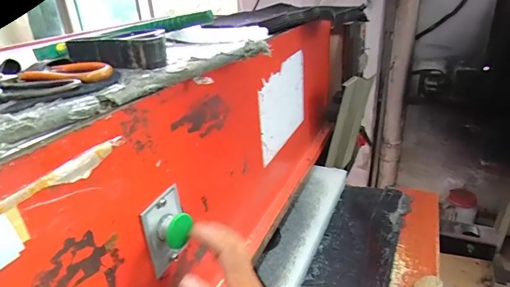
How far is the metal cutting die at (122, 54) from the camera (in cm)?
39.9
